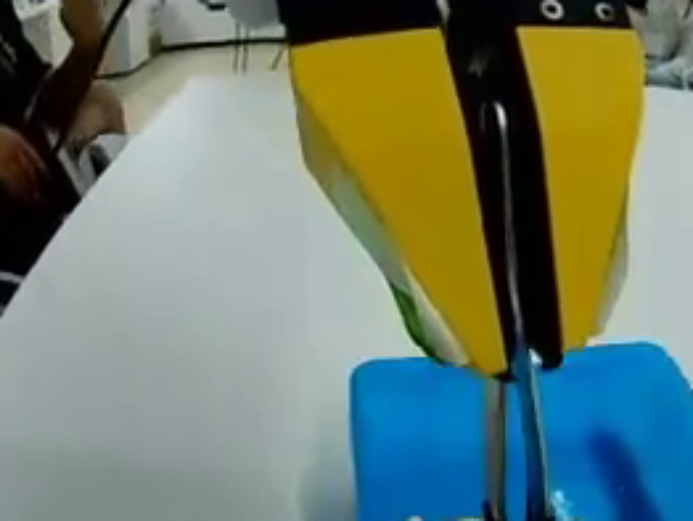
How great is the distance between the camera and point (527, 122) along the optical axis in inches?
2.80

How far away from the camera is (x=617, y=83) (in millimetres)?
69

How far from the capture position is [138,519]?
201mm

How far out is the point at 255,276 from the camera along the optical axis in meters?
0.34

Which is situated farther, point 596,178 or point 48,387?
point 48,387

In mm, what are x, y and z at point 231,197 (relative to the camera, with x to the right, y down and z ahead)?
(-92, -48, 431)

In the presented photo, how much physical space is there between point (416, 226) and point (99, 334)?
282mm

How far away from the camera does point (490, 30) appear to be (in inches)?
3.06

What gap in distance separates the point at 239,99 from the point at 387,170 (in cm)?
63.3

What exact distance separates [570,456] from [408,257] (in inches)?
7.22

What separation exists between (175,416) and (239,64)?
12.738ft

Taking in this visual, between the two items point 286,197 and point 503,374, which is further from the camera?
point 286,197

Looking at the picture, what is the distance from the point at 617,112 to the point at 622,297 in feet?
0.88

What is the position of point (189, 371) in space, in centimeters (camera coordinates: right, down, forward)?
(-8.2, 5.4, 27.3)

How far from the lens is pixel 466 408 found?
0.20 m

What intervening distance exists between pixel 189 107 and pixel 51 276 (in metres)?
0.35

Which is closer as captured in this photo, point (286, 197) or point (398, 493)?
point (398, 493)

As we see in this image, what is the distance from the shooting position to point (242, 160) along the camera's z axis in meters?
0.49

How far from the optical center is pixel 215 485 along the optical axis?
0.21 meters

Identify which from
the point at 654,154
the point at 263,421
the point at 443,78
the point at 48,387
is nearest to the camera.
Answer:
the point at 443,78

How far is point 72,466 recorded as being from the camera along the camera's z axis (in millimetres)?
222

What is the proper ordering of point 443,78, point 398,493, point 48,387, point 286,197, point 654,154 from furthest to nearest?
point 654,154
point 286,197
point 48,387
point 398,493
point 443,78

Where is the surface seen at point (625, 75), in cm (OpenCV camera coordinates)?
(3.8, -2.7, 6.9)
